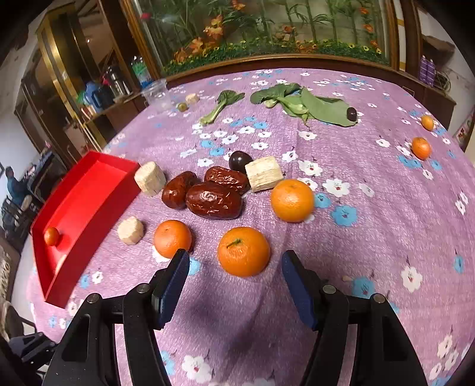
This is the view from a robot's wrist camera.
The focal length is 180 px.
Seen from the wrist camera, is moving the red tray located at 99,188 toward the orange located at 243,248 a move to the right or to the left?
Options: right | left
right
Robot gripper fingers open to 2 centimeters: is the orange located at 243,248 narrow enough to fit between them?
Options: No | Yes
No
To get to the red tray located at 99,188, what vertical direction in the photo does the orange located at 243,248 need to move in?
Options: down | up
up
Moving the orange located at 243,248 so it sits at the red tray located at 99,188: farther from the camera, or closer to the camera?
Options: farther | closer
farther
